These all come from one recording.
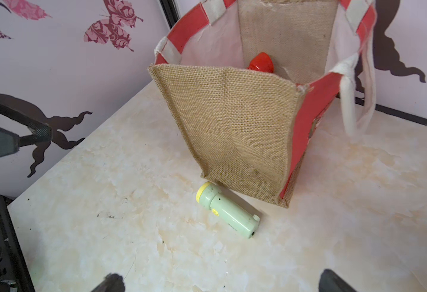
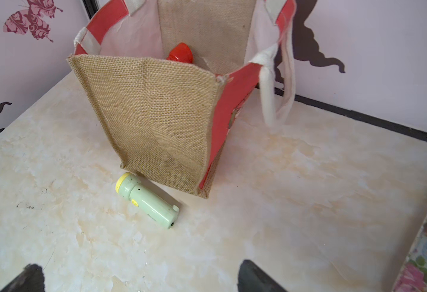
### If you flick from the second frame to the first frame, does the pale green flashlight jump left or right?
right

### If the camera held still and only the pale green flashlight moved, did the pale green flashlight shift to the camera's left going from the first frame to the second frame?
yes

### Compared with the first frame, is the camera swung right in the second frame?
yes

